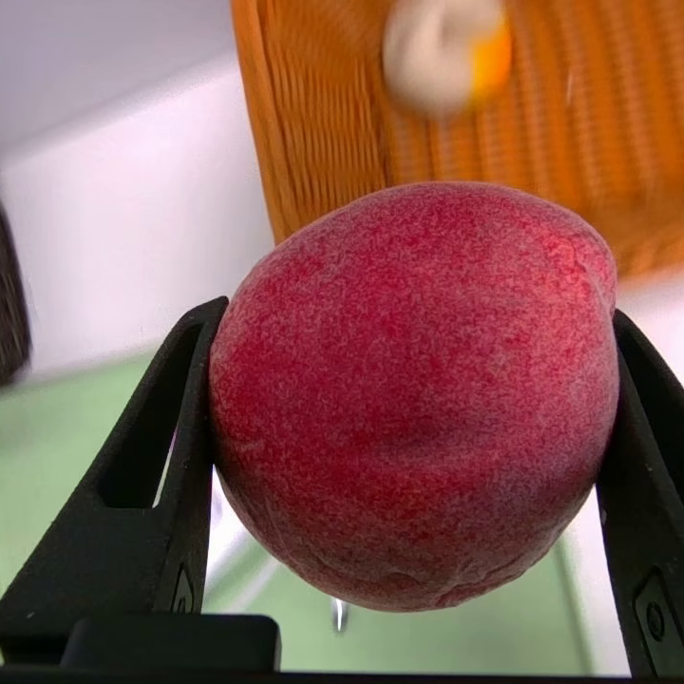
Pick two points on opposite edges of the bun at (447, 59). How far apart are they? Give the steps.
True span ≈ 6.2 cm
Edges: (383, 59), (509, 59)
Span in pixels = 509 − 383 = 126 px
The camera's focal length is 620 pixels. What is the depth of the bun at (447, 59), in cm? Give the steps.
Distance = focal length × true span ÷ span in pixels = 620 × 6.2 ÷ 126 = 30.5 cm
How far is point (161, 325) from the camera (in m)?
0.389
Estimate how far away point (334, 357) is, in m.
0.087
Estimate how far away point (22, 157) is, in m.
0.434
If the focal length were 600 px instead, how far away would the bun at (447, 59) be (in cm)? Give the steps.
Distance = focal length × true span ÷ span in pixels = 600 × 6.2 ÷ 126 = 29.5 cm
